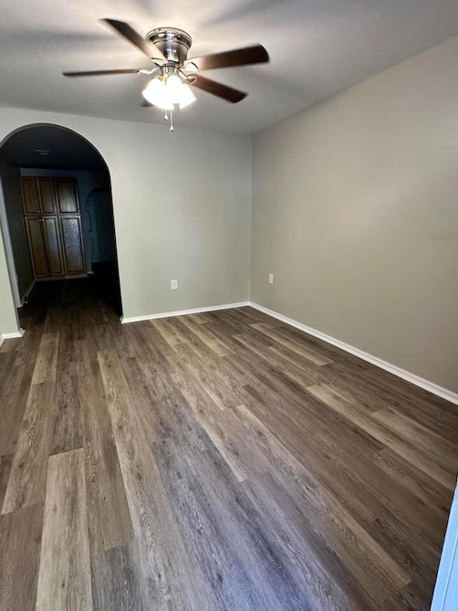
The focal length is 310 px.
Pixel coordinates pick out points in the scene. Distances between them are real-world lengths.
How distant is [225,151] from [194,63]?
2155 mm

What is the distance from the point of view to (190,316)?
4.00 meters

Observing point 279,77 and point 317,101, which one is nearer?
point 279,77

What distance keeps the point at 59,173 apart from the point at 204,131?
4.35m

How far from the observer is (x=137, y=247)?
3.58m

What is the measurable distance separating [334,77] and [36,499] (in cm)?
329

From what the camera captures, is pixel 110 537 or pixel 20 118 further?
pixel 20 118

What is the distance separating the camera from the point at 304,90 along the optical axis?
8.46 feet

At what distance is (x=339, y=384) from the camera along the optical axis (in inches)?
96.7

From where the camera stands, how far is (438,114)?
81.8 inches

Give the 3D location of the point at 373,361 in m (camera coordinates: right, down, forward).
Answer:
(1.23, 0.47, 2.79)

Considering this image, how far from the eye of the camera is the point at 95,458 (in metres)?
1.67

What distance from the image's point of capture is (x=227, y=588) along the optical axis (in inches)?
44.6

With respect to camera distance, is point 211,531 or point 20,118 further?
point 20,118

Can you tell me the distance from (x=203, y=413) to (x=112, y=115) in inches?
118

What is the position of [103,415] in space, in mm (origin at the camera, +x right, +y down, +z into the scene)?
(-844, 724, 2028)

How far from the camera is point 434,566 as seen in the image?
4.09 feet

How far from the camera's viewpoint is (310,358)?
2875 millimetres

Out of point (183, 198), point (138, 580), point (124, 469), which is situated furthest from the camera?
point (183, 198)

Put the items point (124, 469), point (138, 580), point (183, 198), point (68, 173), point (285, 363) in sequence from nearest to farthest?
point (138, 580), point (124, 469), point (285, 363), point (183, 198), point (68, 173)

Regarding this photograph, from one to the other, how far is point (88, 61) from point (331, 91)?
195cm

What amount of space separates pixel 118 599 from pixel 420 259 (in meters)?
2.53

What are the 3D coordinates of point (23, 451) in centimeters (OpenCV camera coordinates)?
(-117, 82, 170)
